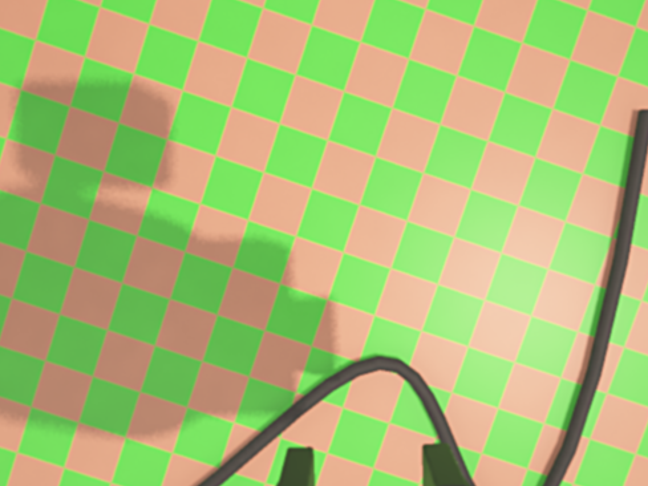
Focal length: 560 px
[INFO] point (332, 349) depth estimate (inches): 7.9
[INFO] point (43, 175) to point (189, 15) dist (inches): 3.0
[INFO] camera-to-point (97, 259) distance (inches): 8.0
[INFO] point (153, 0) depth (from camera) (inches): 7.9
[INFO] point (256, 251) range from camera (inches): 7.9
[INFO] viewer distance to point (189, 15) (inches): 7.9
